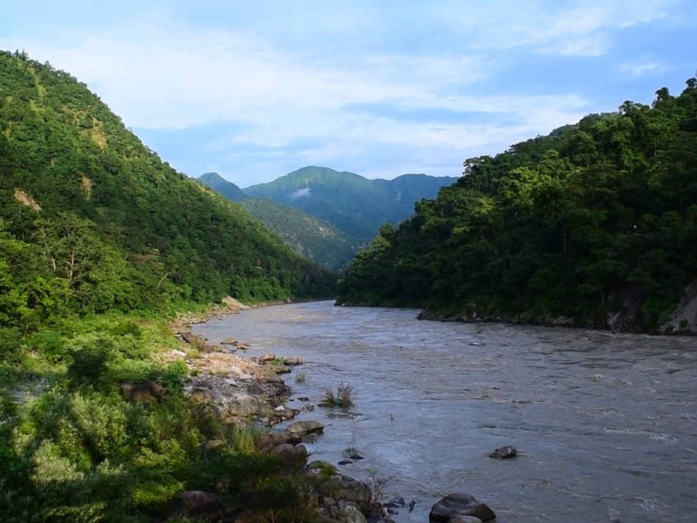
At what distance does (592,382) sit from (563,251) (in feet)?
98.1

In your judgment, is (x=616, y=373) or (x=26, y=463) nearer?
(x=26, y=463)

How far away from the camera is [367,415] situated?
16.5 m

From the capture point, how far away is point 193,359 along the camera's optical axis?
26.0 meters

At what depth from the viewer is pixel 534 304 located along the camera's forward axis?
149 feet

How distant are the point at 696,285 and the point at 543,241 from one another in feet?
57.7

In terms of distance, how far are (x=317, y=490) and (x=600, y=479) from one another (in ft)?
17.8

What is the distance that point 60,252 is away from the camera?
4043cm

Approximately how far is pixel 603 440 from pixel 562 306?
102 ft

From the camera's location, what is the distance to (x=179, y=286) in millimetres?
75743

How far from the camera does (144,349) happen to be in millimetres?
24941

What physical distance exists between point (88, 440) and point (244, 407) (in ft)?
25.9

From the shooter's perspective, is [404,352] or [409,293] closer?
[404,352]

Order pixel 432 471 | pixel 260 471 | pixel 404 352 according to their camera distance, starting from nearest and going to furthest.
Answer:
pixel 260 471 → pixel 432 471 → pixel 404 352

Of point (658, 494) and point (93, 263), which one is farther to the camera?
point (93, 263)

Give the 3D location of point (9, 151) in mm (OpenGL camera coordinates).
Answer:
(-36747, 11927, -60192)

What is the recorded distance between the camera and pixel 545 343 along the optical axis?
102 feet

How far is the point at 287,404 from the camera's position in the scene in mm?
18296

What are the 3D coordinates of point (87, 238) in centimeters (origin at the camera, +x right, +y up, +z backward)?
(-2054, 180, -4375)

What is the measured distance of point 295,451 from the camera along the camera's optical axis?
37.2ft

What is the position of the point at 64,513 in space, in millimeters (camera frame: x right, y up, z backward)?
(-2988, -2651, -5840)

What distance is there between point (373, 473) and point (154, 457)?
14.2 feet

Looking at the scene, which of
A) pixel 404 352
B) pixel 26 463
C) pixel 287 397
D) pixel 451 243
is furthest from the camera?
pixel 451 243
